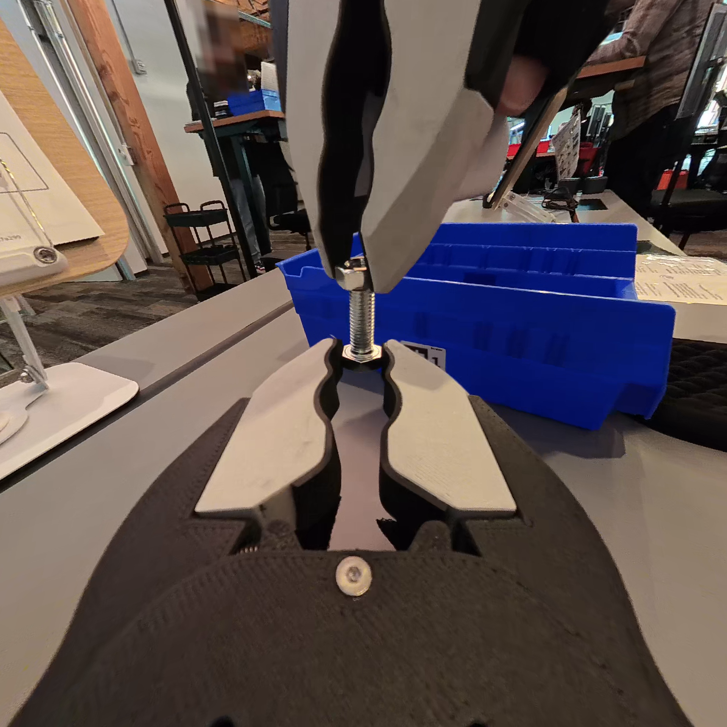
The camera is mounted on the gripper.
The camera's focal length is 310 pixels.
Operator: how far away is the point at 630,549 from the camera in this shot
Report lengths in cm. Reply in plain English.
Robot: The point at 630,549 lies at roughly 15.5 centimeters from the camera.
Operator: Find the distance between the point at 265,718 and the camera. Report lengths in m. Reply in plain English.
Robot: Measured from the camera, the point at 265,718 is 0.037 meters away.
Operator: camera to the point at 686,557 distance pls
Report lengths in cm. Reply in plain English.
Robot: The point at 686,557 is at a depth of 15.0 centimeters.
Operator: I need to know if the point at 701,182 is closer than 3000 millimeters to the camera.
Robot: yes
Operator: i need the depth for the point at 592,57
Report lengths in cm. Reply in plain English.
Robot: From the viewpoint of this photo, the point at 592,57 is 138.9 centimeters away.
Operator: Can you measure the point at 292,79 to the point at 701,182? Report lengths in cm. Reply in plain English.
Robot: Measured in 3D, the distance from the point at 292,79 to the point at 701,182 is 290.6 centimeters.
